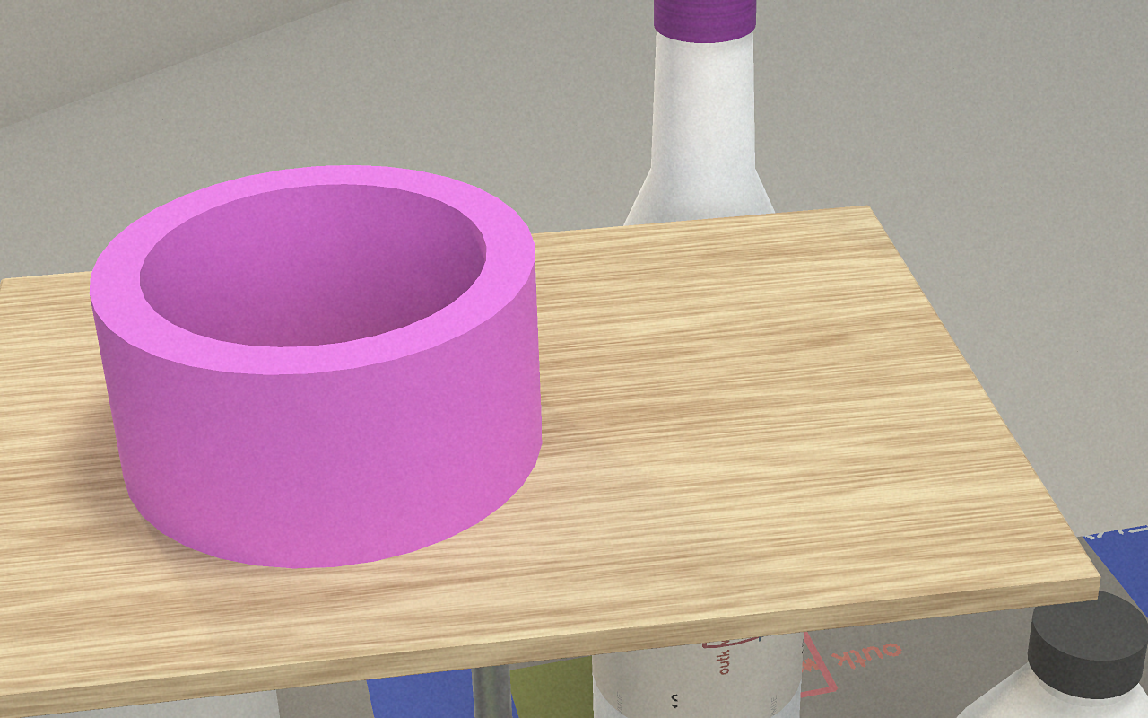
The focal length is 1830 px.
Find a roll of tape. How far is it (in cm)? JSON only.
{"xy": [330, 412], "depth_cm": 36.8}
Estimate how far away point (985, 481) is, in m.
0.408
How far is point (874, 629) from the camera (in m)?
0.741
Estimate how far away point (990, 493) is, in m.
0.404
